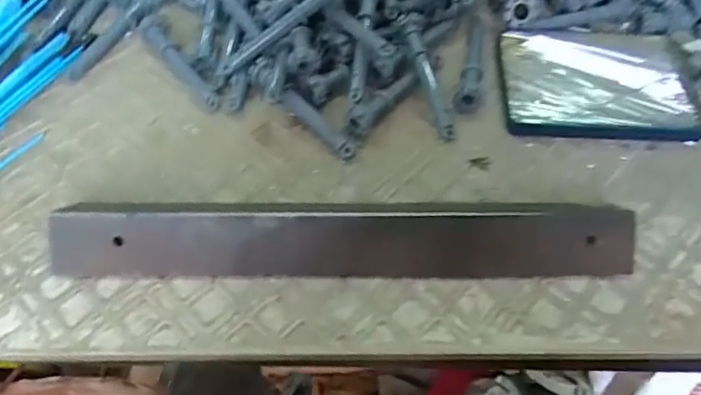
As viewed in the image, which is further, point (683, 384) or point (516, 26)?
point (683, 384)

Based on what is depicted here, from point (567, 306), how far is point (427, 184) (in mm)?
106

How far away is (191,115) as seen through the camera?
367 millimetres

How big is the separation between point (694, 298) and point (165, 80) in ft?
1.188

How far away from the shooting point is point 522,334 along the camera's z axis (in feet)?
0.911

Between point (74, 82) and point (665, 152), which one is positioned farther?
point (74, 82)

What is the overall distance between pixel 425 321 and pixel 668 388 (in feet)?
1.716

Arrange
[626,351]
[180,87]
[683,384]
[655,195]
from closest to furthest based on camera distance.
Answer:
[626,351] < [655,195] < [180,87] < [683,384]

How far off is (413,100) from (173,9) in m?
0.209

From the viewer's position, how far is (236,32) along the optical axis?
388 mm

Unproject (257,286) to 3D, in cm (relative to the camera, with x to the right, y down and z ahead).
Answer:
(-5.1, 4.9, 29.4)

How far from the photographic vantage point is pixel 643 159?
0.342 m

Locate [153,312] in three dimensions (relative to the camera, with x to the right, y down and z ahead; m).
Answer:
(-0.105, 0.061, 0.285)

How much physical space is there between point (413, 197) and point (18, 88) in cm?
27.8

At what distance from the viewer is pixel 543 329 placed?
27.8cm

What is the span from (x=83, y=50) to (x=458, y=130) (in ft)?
0.910

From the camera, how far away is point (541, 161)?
0.340m

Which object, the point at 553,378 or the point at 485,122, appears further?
the point at 553,378

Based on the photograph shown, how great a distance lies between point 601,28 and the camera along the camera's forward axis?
411 mm

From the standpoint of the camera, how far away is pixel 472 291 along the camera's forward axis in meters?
0.293

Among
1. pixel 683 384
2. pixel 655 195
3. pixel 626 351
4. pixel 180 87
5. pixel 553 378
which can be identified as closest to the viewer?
pixel 626 351

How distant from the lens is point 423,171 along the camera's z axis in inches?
13.33

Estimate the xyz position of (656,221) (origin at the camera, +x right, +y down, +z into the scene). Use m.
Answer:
(0.181, 0.014, 0.317)
